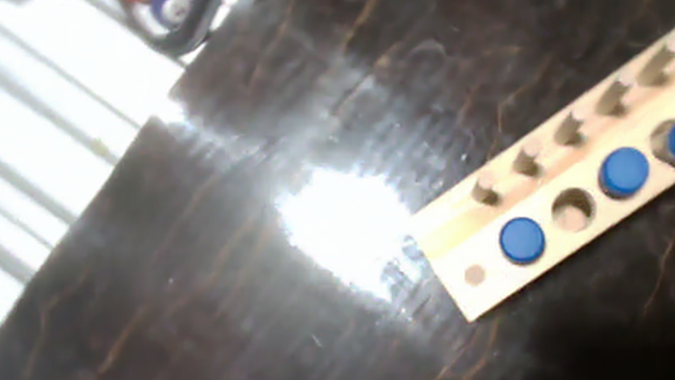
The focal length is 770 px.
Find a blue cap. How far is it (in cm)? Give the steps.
Pixel: (519, 234)
Opposite edges: (522, 217), (522, 263)
Apparent size = 263 − 217 = 46 px
Physical size ≈ 2.1 cm
Depth = focal length × physical size ÷ apparent size = 770 × 2.1 ÷ 46 = 35.2 cm
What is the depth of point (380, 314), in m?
0.46
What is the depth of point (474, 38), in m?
0.46
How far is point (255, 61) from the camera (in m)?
0.46
